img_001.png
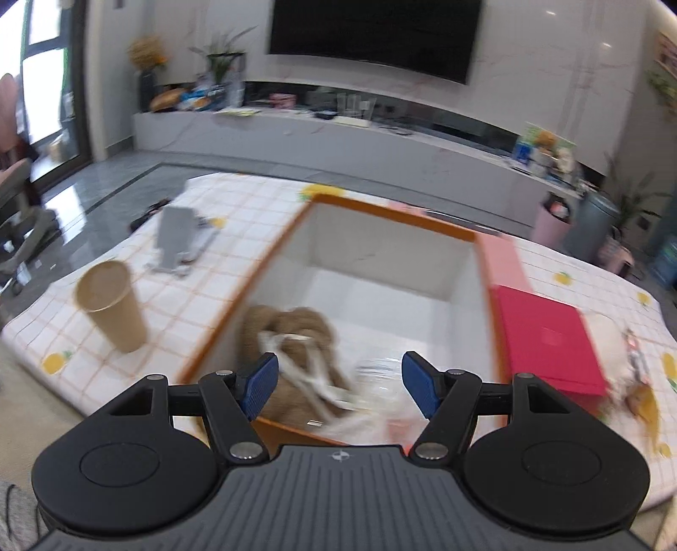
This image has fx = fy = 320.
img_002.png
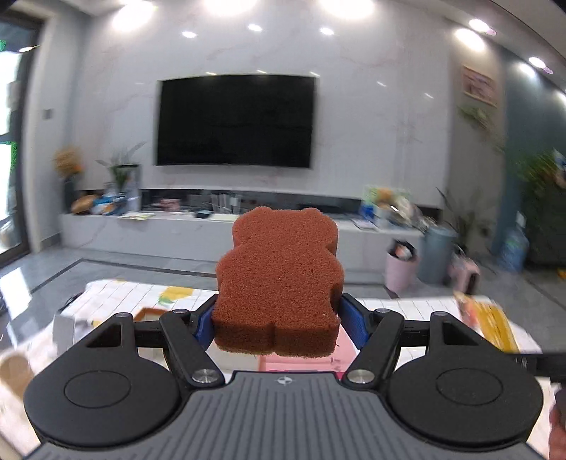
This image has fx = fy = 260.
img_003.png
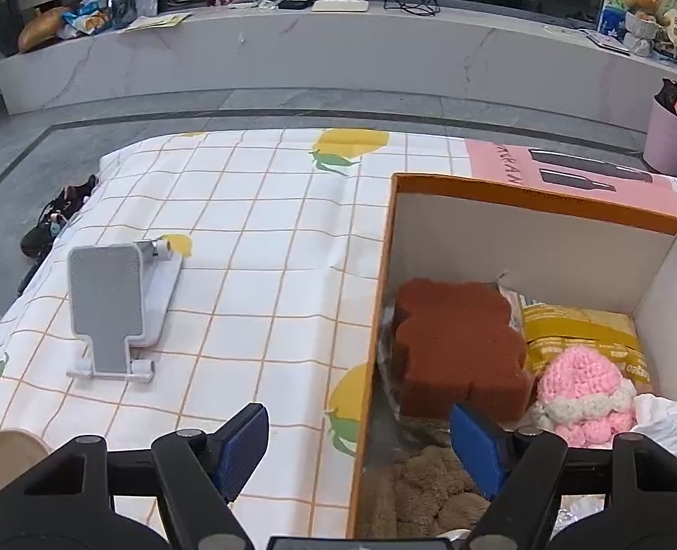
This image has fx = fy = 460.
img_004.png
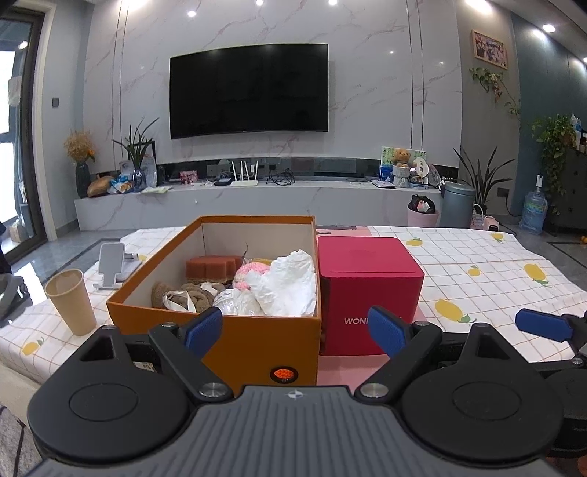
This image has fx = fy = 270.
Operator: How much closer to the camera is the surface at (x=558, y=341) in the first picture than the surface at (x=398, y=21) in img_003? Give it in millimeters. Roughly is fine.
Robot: 1146 mm.
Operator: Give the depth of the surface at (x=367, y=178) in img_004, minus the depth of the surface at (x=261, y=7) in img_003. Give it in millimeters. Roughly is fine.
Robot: 543 mm.
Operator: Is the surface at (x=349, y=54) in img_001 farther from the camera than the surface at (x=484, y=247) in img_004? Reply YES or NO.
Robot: YES.
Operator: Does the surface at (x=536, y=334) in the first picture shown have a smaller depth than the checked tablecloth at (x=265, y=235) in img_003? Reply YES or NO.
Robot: YES.
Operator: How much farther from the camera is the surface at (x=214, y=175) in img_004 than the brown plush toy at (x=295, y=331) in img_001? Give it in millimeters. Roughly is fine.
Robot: 1741 mm.
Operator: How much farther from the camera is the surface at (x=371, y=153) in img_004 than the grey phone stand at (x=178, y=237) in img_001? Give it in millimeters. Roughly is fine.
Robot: 1542 mm.
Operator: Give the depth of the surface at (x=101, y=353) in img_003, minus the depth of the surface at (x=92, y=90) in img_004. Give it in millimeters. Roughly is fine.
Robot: -1390 mm.
